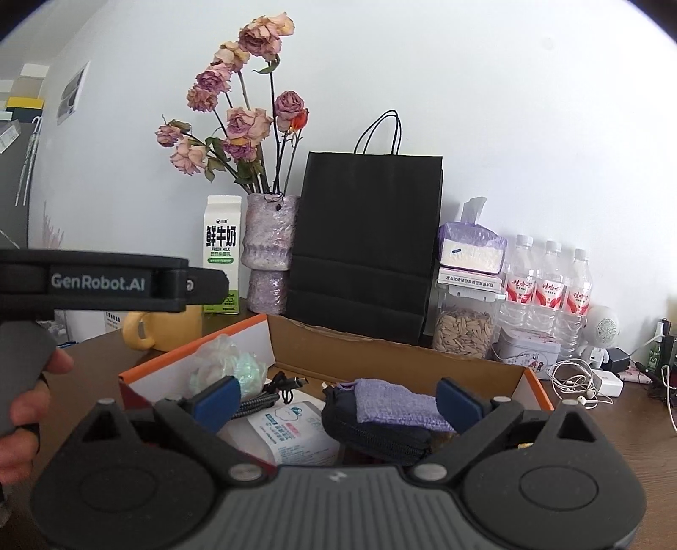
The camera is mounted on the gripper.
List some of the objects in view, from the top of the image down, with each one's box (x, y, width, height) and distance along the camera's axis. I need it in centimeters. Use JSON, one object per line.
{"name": "black paper bag", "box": [286, 152, 156, 192], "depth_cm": 52.8}
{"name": "flower vase", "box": [242, 194, 57, 121], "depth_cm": 57.1}
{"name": "milk carton", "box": [203, 195, 39, 119], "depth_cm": 55.2}
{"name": "crumpled clear plastic bag", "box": [438, 197, 69, 78], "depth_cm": 44.3}
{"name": "clear plastic water bottle", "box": [499, 235, 37, 93], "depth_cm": 49.6}
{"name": "clear plastic water bottle", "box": [527, 241, 37, 94], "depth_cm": 48.1}
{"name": "clear plastic water bottle", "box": [554, 249, 38, 111], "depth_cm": 47.1}
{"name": "yellow mug", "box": [122, 305, 80, 47], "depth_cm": 39.4}
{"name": "small white fan", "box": [577, 306, 42, 63], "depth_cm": 43.7}
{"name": "open cardboard box", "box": [120, 315, 433, 95], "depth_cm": 38.4}
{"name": "crumpled clear plastic bag", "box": [189, 335, 78, 65], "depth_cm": 23.2}
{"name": "black zipper case", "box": [322, 387, 110, 79], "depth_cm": 16.6}

